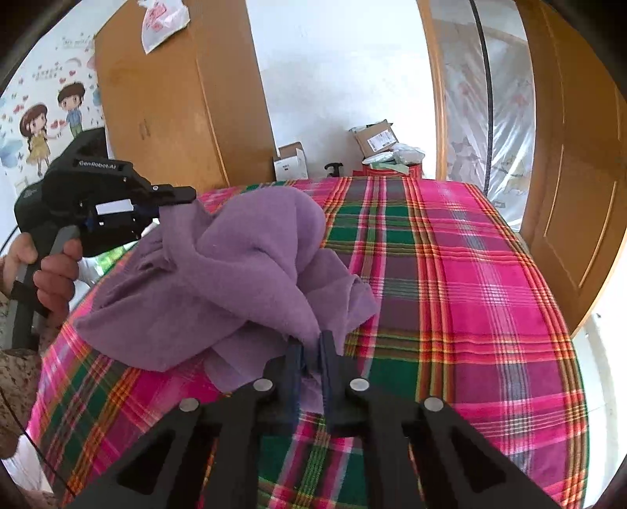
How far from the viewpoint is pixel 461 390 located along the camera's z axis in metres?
0.135

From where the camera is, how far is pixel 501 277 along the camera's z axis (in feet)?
0.687

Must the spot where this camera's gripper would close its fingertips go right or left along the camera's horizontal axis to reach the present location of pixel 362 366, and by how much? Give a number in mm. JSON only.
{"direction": "right", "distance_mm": 38}

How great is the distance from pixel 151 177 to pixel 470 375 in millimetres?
1449

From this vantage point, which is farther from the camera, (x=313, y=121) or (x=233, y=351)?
(x=313, y=121)

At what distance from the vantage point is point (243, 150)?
1.047m

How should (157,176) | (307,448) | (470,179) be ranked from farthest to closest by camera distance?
1. (470,179)
2. (157,176)
3. (307,448)

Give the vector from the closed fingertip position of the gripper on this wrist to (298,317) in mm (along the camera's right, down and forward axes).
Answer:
(-8, -13, 0)

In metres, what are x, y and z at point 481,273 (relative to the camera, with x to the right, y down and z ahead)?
(0.191, -0.001, 0.221)

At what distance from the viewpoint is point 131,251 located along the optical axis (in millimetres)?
430

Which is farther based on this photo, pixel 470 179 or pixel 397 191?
pixel 470 179

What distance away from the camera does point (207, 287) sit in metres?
0.147

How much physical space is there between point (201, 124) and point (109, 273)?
759 mm

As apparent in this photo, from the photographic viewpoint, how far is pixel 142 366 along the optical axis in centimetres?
19.0

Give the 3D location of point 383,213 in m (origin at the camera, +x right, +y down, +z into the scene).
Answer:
(0.113, -0.095, 0.355)

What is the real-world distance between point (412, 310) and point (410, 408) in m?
0.150

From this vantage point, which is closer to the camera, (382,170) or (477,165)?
(382,170)

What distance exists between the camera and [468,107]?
3.326 ft

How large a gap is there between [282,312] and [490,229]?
33.4 cm

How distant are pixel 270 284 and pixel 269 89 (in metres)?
1.484

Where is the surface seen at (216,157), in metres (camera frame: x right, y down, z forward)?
(-0.407, -0.501, 0.885)

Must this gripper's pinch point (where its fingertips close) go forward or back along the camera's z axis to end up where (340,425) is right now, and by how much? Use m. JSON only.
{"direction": "back", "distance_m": 0.065}

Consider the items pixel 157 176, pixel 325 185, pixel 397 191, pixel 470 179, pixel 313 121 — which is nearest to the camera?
pixel 397 191

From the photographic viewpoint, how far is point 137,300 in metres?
0.246

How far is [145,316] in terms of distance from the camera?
22.9 centimetres

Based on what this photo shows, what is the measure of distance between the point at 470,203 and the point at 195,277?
0.441 m

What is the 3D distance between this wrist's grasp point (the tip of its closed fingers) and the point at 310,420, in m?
0.065
